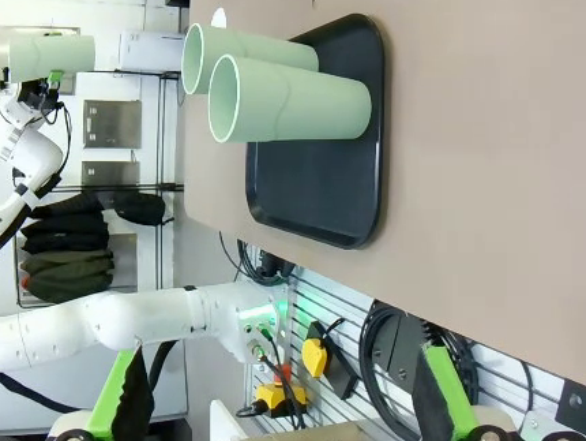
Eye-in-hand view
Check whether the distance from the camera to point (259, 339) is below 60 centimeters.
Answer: No.
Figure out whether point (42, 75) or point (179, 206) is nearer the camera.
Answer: Point (42, 75).
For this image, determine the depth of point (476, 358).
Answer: 58.4 centimeters.
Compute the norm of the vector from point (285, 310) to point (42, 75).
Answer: 66.9 centimeters.
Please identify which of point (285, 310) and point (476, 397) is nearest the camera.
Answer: Point (476, 397).
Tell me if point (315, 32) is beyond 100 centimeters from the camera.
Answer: No.
